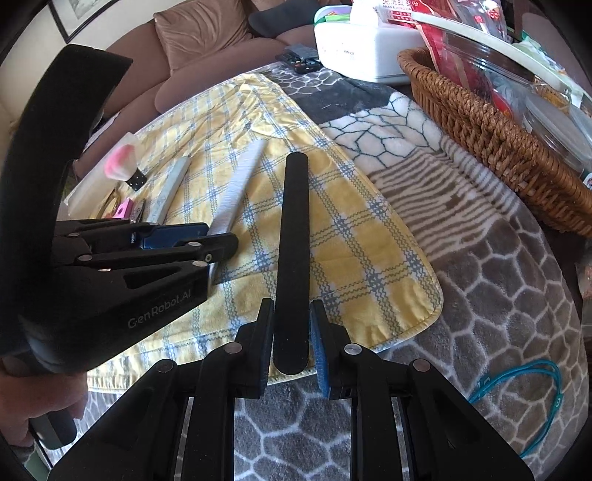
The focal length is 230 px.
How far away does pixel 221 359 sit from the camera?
0.071 metres

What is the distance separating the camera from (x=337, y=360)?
0.246 ft

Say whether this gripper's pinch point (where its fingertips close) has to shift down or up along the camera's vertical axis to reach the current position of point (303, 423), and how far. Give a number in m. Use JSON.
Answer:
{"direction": "down", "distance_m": 0.059}

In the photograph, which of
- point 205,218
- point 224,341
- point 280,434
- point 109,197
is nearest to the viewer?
point 280,434

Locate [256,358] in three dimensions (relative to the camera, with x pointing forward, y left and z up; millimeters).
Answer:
(76, 13, -41)

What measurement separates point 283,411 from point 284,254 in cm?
9.6

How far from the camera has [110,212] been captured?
0.258 m

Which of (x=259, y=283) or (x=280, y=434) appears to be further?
(x=259, y=283)

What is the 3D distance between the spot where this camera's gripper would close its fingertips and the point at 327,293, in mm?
22

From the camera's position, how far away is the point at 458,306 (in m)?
0.104

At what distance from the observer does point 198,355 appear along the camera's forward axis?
128 millimetres

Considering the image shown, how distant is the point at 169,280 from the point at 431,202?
0.556ft

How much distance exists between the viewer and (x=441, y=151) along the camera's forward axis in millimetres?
159

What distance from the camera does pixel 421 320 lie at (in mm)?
107

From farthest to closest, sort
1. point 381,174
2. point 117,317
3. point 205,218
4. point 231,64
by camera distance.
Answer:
point 231,64 → point 205,218 → point 381,174 → point 117,317

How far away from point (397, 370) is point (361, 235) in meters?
0.092

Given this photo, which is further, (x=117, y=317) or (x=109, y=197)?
(x=109, y=197)

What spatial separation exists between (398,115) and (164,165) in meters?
0.303

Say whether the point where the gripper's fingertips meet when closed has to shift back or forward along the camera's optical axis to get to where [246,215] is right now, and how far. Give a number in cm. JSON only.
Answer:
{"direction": "forward", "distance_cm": 4.8}

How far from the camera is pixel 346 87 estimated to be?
0.251 meters

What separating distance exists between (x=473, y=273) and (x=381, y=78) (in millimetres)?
269

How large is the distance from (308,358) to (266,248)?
3.09 inches

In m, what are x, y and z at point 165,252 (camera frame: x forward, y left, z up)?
(0.100, 0.062, -0.003)

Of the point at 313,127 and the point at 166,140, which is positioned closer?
the point at 313,127

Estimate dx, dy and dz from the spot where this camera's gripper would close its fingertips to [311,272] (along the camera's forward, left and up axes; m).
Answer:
(0.009, -0.012, 0.020)

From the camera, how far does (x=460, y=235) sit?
123 millimetres

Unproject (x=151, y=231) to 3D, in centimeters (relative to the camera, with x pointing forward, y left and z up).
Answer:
(13.4, 9.5, 1.0)
